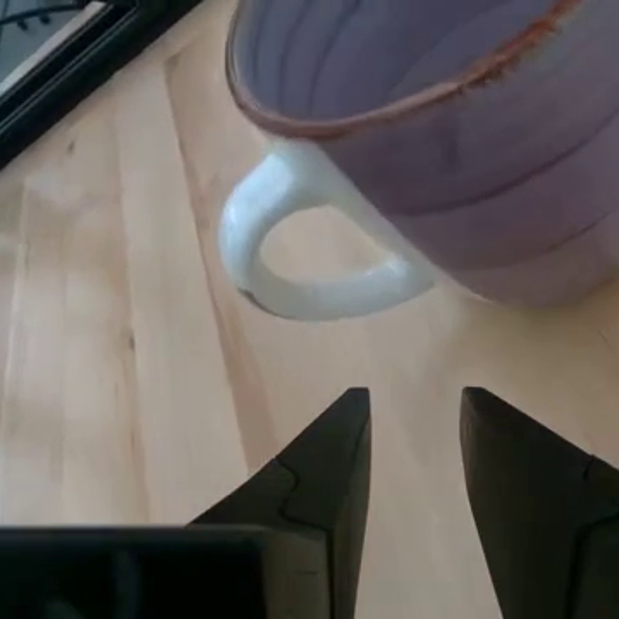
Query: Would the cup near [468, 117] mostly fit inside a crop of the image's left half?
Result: no
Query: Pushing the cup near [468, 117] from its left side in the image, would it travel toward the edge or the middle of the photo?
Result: the edge
